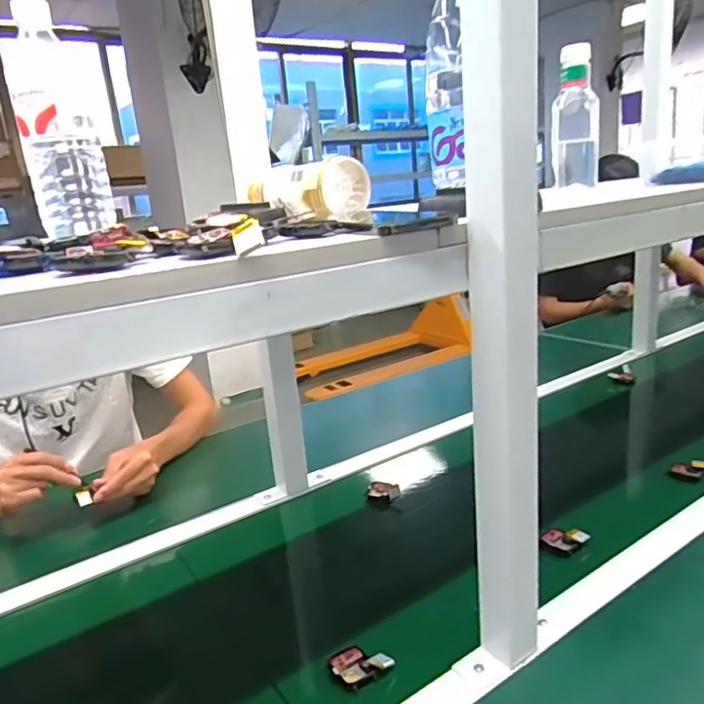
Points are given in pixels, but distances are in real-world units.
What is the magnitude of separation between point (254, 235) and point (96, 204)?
0.293m

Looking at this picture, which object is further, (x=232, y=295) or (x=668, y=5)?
(x=668, y=5)

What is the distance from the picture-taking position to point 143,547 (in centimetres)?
80.2

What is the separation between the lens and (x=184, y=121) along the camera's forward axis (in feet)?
7.991

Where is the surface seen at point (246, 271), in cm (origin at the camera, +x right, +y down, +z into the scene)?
(-6.8, -5.2, 37.9)

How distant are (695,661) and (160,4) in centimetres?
256.8

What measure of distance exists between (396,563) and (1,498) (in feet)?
3.342

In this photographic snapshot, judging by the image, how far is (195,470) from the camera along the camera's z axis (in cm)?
111.3

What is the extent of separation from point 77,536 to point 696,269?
5.570ft

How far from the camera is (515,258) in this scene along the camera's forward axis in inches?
18.00

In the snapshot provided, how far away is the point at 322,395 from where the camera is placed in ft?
9.324

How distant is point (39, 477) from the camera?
841 mm

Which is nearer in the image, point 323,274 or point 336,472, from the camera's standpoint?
point 323,274

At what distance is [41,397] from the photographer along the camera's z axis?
101.0 cm

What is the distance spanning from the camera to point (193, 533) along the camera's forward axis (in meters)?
0.832

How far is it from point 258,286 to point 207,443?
83.1 cm

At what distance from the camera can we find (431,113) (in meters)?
0.580

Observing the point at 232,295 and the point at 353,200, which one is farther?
the point at 353,200

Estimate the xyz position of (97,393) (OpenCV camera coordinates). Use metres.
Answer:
(-0.466, 0.076, 1.085)

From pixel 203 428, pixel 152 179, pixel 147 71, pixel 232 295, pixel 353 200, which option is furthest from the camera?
pixel 152 179

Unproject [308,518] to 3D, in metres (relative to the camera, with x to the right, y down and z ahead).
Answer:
(-0.069, 0.263, 0.937)

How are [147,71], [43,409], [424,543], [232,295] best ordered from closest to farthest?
1. [232,295]
2. [43,409]
3. [424,543]
4. [147,71]

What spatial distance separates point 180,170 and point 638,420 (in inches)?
80.47
